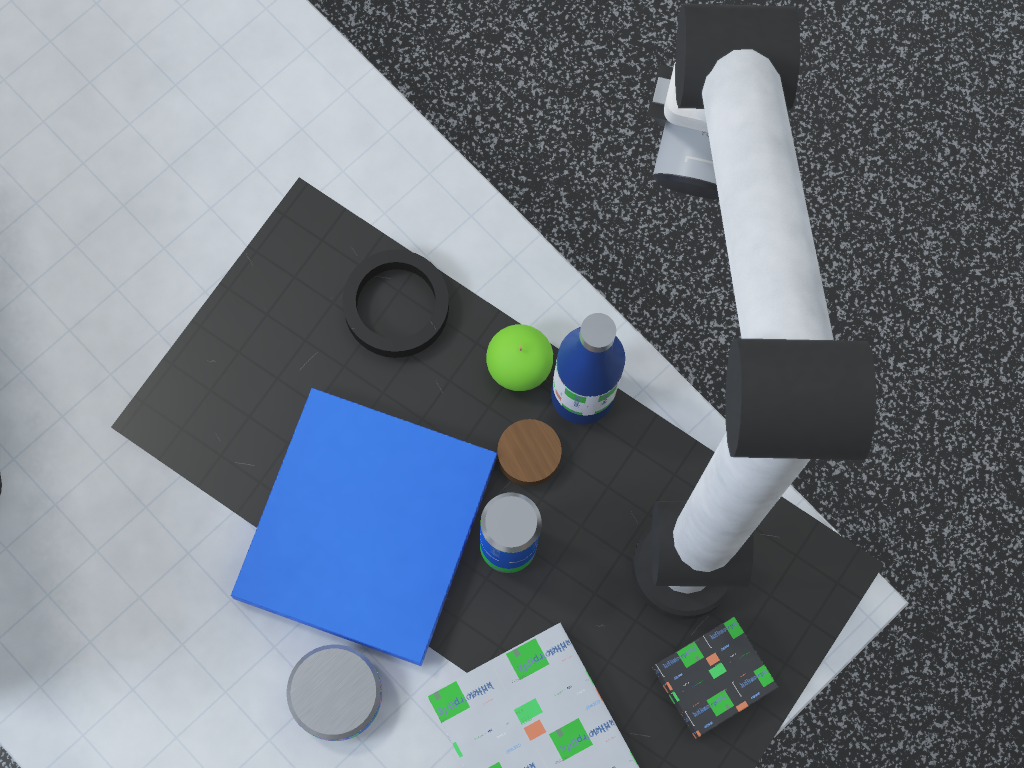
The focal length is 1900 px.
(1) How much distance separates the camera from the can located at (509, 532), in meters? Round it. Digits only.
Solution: 1.6
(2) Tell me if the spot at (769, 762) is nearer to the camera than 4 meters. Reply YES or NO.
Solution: YES
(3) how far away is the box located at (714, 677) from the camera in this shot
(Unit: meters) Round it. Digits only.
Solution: 1.7
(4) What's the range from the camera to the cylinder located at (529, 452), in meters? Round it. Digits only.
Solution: 1.8
